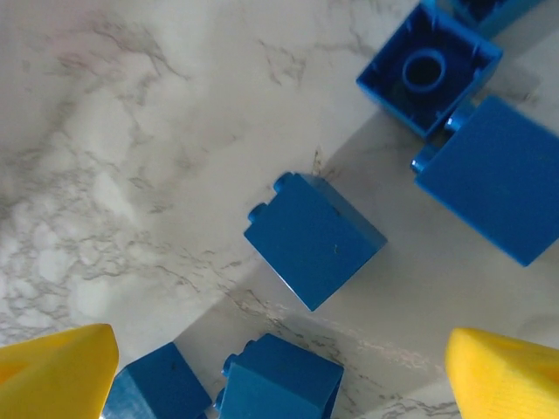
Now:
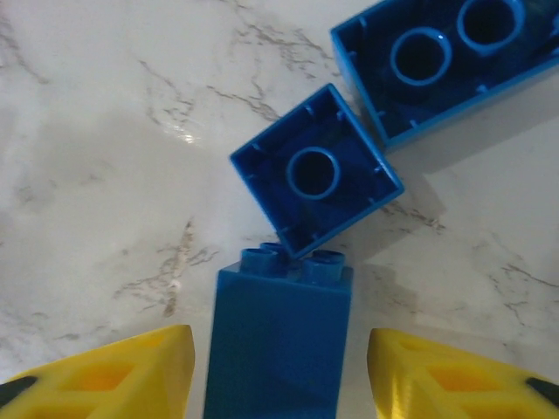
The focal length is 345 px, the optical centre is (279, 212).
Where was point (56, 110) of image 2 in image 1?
[200, 96]
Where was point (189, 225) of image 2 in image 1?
[317, 153]
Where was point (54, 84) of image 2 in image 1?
[196, 77]
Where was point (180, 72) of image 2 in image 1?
[291, 40]
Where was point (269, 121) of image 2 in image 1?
[369, 57]
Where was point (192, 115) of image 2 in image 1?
[306, 70]
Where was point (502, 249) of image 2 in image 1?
out of view
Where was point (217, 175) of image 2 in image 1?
[333, 109]
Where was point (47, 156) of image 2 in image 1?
[198, 131]
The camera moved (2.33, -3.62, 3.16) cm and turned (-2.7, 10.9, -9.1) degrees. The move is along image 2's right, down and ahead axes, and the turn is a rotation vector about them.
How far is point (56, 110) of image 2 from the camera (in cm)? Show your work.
Same point in image 1: (200, 96)
Lens distortion: small
Without the rotation = (200, 96) rotated by (2.7, -10.9, 9.1) degrees = (148, 52)
Parallax in x = 148 - 56 = 92 px
Pixels from centre = 148 - 279 = -131 px
Depth = (focal length × move right - pixels from centre × move ahead) / parallax = (345 × 2.33 - (-131) × 3.16) / 92 = (803.85 - (-413.96)) / 92 = 1217.81 / 92 = 13.2 cm
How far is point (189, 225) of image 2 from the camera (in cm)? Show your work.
Same point in image 1: (317, 153)
Lens distortion: small
Without the rotation = (317, 153) rotated by (2.7, -10.9, 9.1) degrees = (262, 138)
Parallax in y = 138 - 225 = -87 px
Pixels from centre = 138 - 212 = -74 px
Depth = (focal length × move down - pixels from centre × move ahead) / parallax = (345 × (-3.62) - (-74) × 3.16) / (-87) = (-1248.9 - (-233.84)) / (-87) = -1015.06 / (-87) = 11.7 cm
